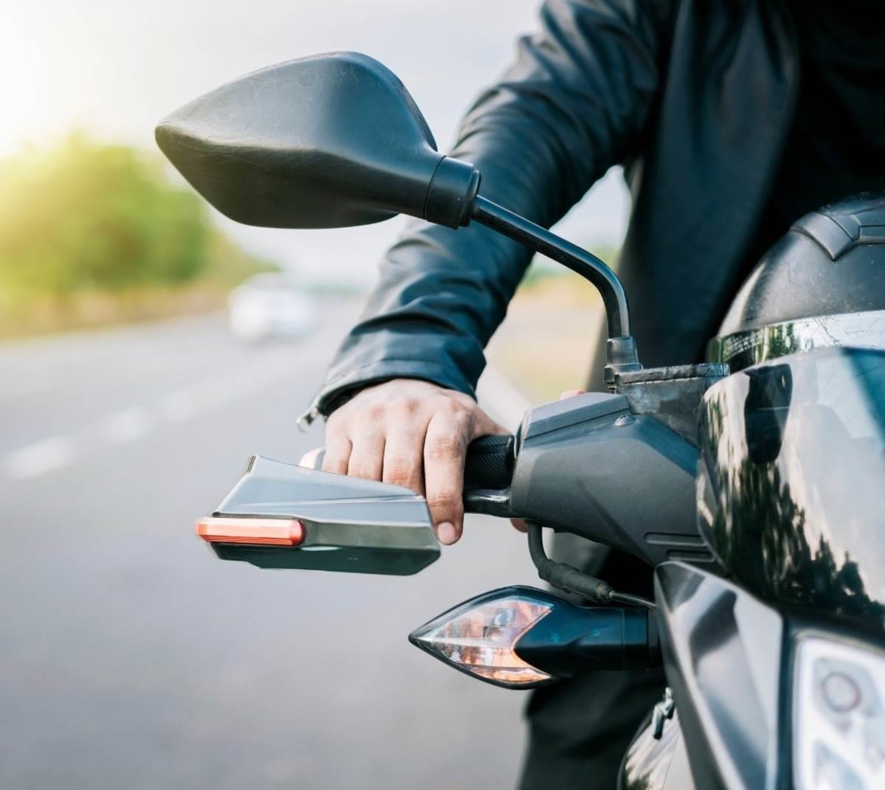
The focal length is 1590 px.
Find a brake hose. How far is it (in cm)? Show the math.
Pixel: (576, 577)
Endpoints: (528, 549), (653, 610)
Apparent size = sqrt((653 - 528)^2 + (610 - 549)^2) = 139 px
True size: about 8.5 cm
Distance = focal length * true size / apparent size = 1590 * 8.5 / 139 = 97.2 cm
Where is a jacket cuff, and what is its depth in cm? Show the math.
Pixel: (383, 374)
Endpoints: (319, 392), (457, 370)
Apparent size = sqrt((457 - 319)^2 + (392 - 370)^2) = 140 px
True size: about 9.3 cm
Distance = focal length * true size / apparent size = 1590 * 9.3 / 140 = 105.6 cm
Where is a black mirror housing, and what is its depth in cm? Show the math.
Pixel: (318, 148)
Endpoints: (158, 127), (477, 172)
Apparent size = sqrt((477 - 158)^2 + (172 - 127)^2) = 322 px
True size: about 18.4 cm
Distance = focal length * true size / apparent size = 1590 * 18.4 / 322 = 90.9 cm
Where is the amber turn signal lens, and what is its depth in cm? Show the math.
Pixel: (251, 530)
Endpoints: (196, 528), (304, 532)
Apparent size = sqrt((304 - 196)^2 + (532 - 528)^2) = 108 px
True size: about 5.9 cm
Distance = focal length * true size / apparent size = 1590 * 5.9 / 108 = 86.9 cm
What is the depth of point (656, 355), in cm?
132.3
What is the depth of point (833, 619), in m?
0.746
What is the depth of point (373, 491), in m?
0.868
